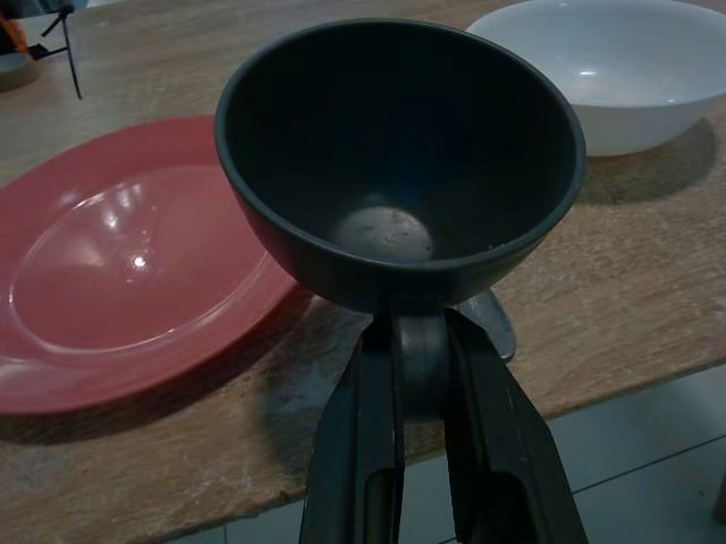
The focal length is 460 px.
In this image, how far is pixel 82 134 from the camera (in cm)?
33.8

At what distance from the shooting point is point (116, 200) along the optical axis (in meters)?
0.266

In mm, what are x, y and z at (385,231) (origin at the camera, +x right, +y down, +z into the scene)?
(9, -13, 163)

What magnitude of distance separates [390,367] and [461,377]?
0.040 feet

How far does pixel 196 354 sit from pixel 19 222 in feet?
0.469

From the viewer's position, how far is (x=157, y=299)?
0.217 meters

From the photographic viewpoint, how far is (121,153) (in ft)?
0.912

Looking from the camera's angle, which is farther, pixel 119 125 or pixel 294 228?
pixel 119 125

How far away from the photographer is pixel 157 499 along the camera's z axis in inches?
6.31

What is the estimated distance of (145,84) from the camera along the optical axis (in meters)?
0.386

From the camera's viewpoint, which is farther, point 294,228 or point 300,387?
point 300,387

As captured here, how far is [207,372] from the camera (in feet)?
0.633

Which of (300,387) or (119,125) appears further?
(119,125)

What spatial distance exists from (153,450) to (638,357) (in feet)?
0.628

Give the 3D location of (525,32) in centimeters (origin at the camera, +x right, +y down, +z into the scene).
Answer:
(11.2, -15.9, 30.4)

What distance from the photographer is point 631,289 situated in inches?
7.97

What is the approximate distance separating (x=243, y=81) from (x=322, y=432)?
81 mm

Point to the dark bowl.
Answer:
[399,146]
